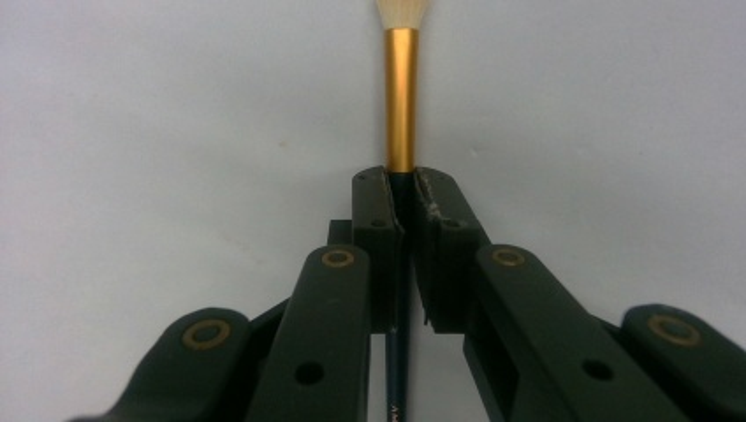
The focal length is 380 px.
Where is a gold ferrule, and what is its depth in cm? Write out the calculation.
Location: (400, 36)
Edge pixels: (402, 29), (402, 171)
Size in the image = 171 − 29 = 142 px
Actual size ≈ 3.4 cm
Depth = focal length × actual size ÷ size in the image = 380 × 3.4 ÷ 142 = 9.1 cm
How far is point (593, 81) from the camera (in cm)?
9.6
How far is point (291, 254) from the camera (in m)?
0.115
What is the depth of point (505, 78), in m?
0.098
